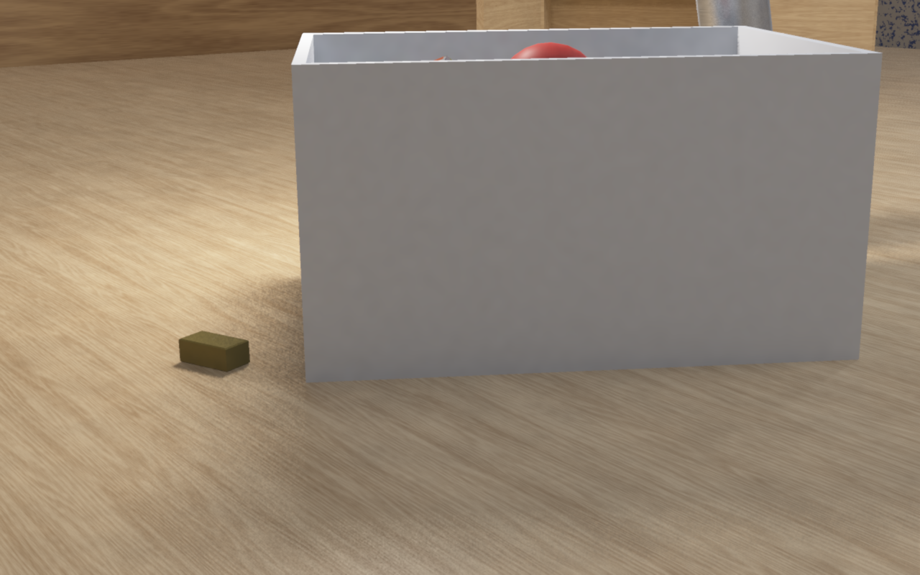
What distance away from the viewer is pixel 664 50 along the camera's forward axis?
1135mm

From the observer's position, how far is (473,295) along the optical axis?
874mm

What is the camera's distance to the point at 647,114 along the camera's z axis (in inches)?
33.56

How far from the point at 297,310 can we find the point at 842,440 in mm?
473

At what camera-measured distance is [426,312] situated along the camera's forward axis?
87.4 cm

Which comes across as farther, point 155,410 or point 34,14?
point 34,14

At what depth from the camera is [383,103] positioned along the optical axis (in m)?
0.834

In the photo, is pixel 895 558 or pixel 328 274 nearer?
pixel 895 558

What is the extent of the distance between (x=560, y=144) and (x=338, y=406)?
0.758 ft

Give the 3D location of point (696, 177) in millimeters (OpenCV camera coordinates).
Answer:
(163, -76, 867)

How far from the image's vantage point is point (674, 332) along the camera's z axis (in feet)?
2.939

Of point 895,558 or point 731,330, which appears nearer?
point 895,558

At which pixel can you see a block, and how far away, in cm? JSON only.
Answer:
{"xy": [214, 351], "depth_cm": 90.4}

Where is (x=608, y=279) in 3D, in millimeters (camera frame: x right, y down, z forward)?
(104, -6, 881)

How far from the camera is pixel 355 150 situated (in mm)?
840

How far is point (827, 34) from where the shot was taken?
8.080ft

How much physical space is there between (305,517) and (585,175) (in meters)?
0.321

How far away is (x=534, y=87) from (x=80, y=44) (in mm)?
2761
